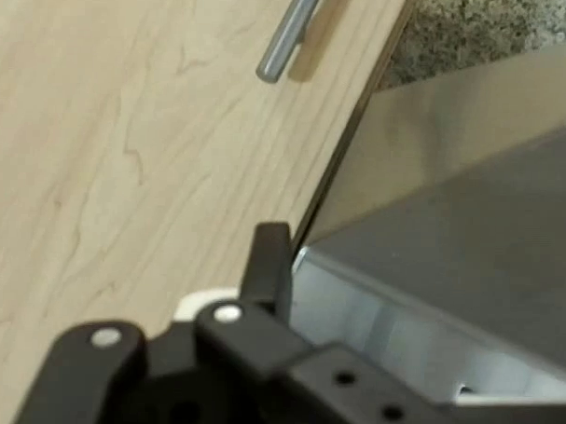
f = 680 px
i need the depth for the spot at pixel (505, 194)
About 24.3 cm
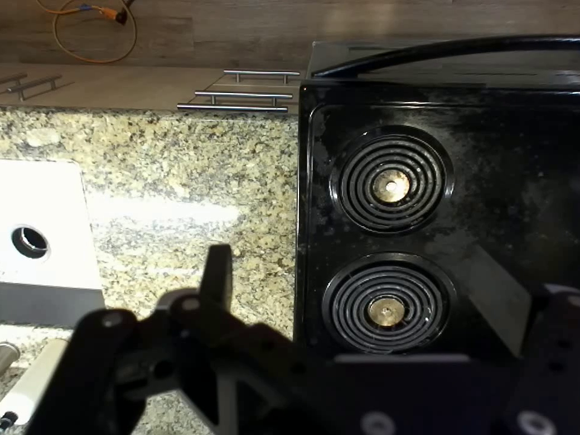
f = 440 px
i need the depth for the sink at (2, 205)
About 97.7 cm
